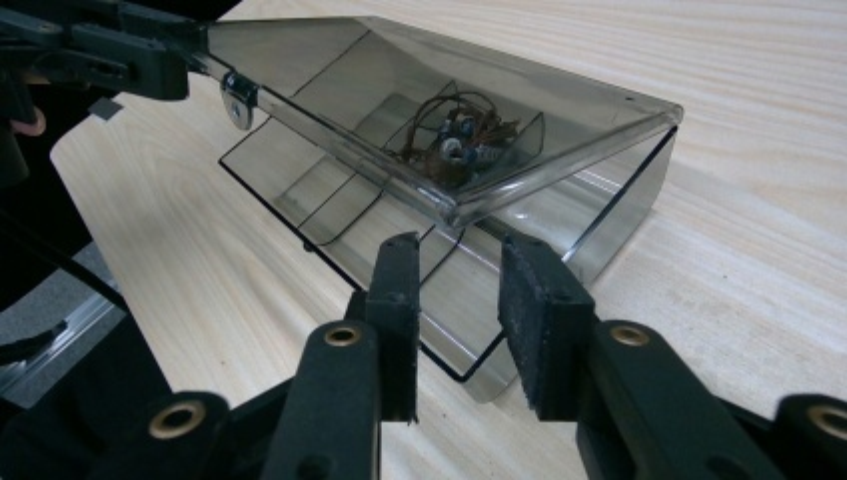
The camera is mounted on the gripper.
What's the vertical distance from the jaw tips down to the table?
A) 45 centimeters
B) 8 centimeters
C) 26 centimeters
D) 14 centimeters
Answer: B)
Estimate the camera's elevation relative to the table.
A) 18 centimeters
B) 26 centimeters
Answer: A)
